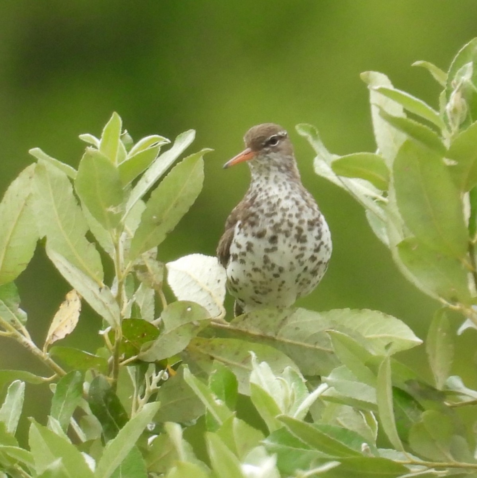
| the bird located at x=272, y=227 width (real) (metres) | 0.073 |
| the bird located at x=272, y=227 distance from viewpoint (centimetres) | 108.6 |
